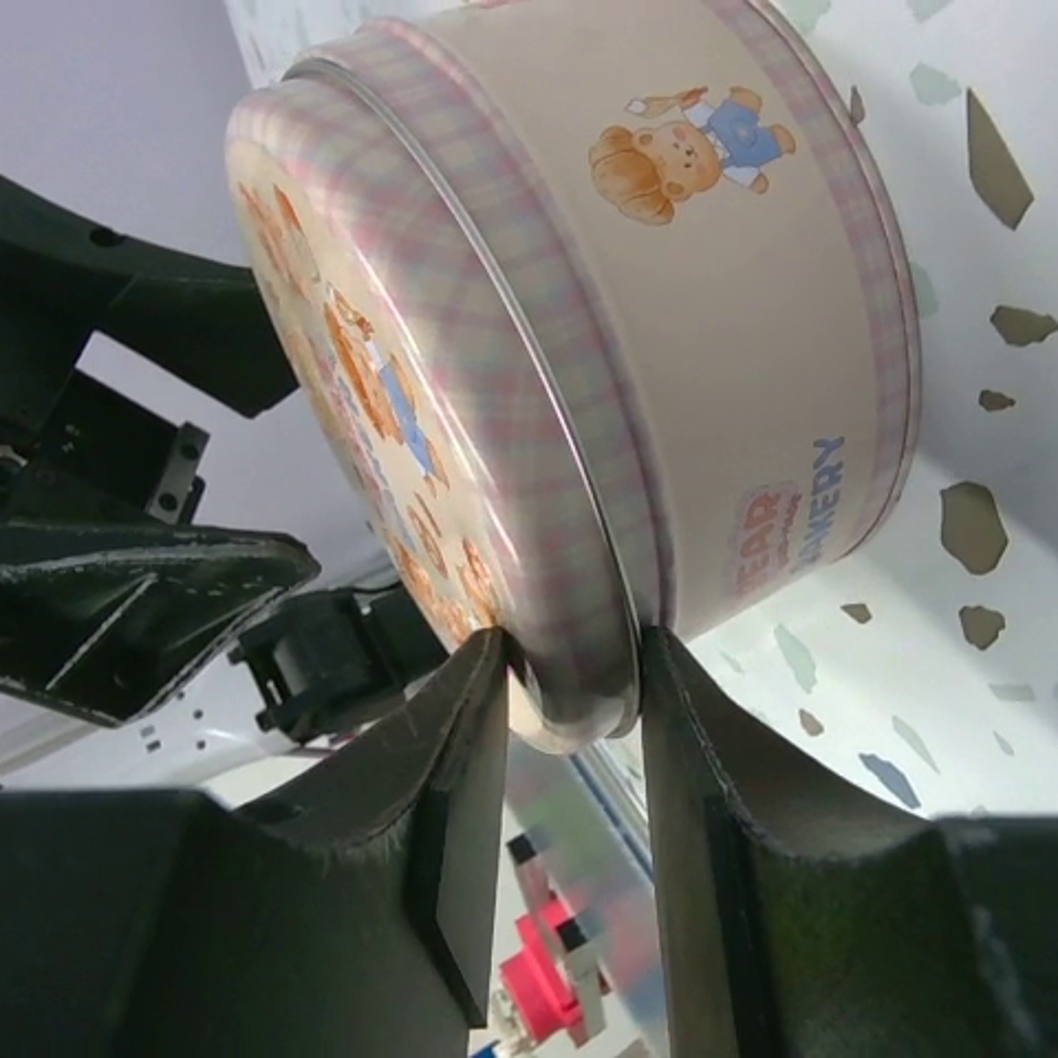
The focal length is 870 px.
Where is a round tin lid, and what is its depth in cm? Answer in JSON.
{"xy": [441, 417], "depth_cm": 11.3}
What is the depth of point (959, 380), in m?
0.138
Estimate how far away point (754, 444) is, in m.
0.127
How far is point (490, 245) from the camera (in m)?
0.110
